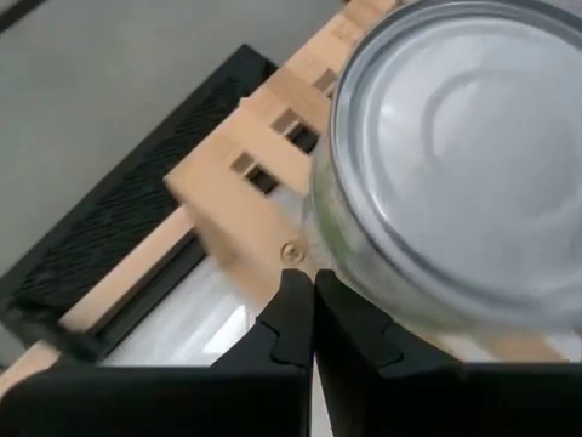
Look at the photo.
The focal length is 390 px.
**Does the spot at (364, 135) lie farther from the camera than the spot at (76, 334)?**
Nope

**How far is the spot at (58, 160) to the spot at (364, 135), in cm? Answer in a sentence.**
As the crow flies, the spot at (58, 160) to the spot at (364, 135) is 82.7 cm.

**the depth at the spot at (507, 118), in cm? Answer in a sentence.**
The scene depth at the spot at (507, 118) is 9.9 cm.

